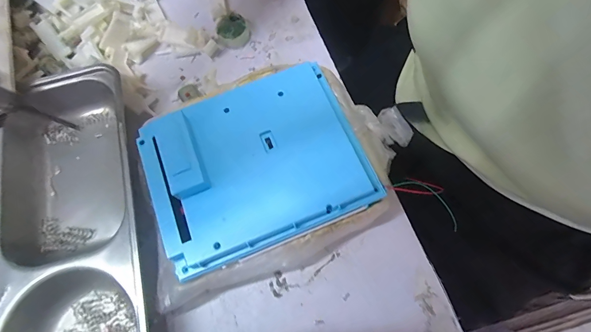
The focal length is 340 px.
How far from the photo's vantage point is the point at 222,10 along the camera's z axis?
365 mm

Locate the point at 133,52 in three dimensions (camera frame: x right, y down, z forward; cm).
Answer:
(-16.5, -11.6, 34.2)

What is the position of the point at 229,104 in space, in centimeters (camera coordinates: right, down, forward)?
(-5.3, -4.9, 26.6)

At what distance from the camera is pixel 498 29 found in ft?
0.637

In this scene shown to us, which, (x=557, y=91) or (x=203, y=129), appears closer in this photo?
(x=557, y=91)

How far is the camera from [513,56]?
19.2 cm

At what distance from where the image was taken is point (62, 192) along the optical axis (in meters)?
0.304

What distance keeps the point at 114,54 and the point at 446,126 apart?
0.334 meters

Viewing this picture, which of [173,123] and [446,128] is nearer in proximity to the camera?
[173,123]

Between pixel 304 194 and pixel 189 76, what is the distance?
0.194 m

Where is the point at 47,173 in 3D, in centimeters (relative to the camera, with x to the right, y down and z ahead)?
(-22.9, 0.7, 31.0)

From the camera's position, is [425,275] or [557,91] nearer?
[557,91]

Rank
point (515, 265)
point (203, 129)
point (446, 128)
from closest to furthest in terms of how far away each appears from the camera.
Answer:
point (203, 129) < point (446, 128) < point (515, 265)

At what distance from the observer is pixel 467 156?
0.305 metres

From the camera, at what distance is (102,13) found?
0.339 metres

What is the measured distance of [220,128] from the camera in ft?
0.842

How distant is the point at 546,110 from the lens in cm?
18.4

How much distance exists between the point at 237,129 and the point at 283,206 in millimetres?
70

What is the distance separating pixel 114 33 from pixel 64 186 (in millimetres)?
153

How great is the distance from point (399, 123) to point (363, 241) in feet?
0.335

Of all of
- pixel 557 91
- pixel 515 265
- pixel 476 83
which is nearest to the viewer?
pixel 557 91

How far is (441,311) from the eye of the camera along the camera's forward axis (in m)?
0.263

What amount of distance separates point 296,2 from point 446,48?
0.199m
